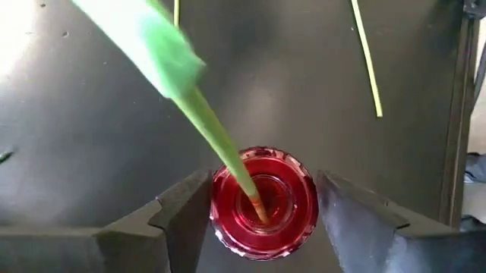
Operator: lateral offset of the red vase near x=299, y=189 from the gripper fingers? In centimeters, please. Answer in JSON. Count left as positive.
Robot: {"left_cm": -1.2}
